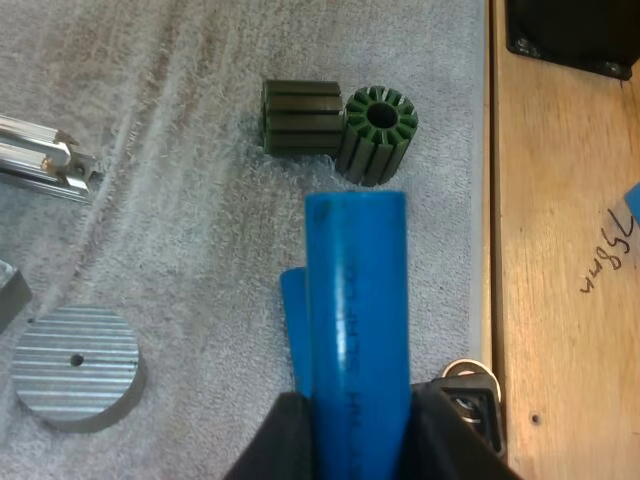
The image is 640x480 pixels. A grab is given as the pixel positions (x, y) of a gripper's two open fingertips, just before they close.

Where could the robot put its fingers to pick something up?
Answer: [[304, 192], [315, 77]]

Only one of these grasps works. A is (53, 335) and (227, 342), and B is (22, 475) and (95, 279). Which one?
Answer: B

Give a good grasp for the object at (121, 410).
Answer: [[5, 422], [158, 331]]

